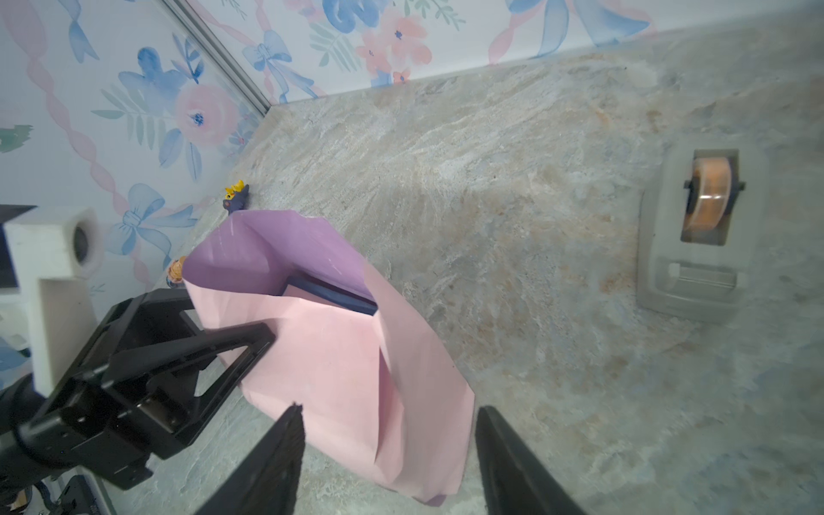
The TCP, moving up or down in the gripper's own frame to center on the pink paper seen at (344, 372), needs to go 1.6 inches down.
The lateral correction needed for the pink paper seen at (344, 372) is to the left.
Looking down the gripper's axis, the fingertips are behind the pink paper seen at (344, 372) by 2.3 inches.
